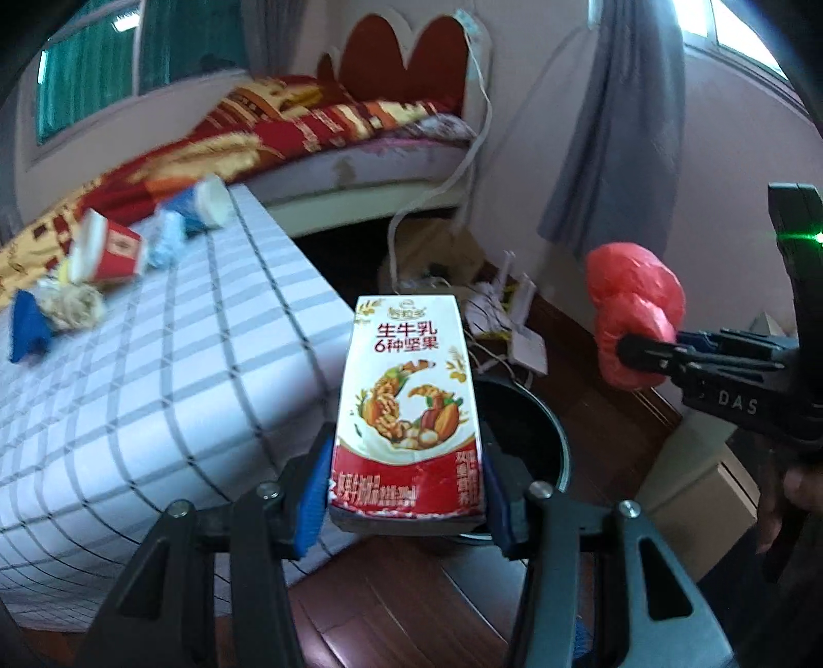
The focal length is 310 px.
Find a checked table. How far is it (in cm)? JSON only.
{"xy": [154, 391], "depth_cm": 14.7}
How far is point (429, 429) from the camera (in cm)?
10.6
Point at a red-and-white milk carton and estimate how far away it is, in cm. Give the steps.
Position in the image: (409, 410)
Edges: (338, 415), (477, 413)
Size in pixels = √((477 - 338)² + (415 - 413)²) = 139 px
Actual size ≈ 5.0 cm
Depth = focal length · actual size / size in pixels = 310 · 5.0 / 139 = 11.2 cm
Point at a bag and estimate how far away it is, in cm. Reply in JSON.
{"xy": [636, 313], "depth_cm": 14.4}
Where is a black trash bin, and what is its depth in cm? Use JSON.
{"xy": [529, 431], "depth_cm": 42.4}
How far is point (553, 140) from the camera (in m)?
0.633
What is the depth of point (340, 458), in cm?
9.9
